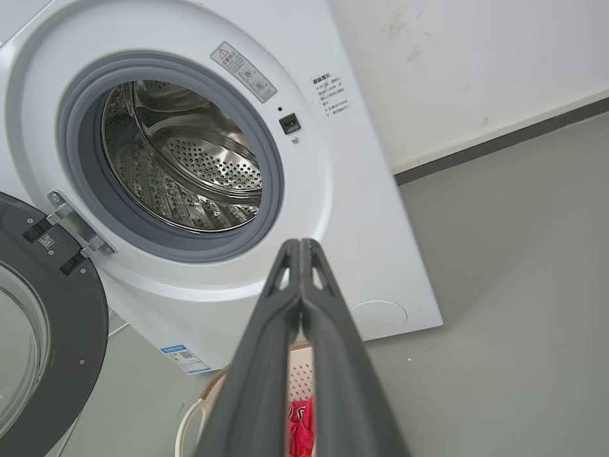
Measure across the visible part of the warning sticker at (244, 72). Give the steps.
Real span ≈ 8.3 cm
Endpoints: (217, 48), (271, 96)
Span in the image = √((271 - 217)² + (96 - 48)²) = 72 px
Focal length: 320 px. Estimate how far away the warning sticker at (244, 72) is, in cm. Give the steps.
Depth = focal length × real span / span in the image = 320 × 8.3 / 72 = 36.9 cm
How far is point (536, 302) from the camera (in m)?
0.588
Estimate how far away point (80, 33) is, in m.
0.377
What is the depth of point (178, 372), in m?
0.883
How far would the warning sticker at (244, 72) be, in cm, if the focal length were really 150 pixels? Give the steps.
Depth = focal length × real span / span in the image = 150 × 8.3 / 72 = 17.3 cm
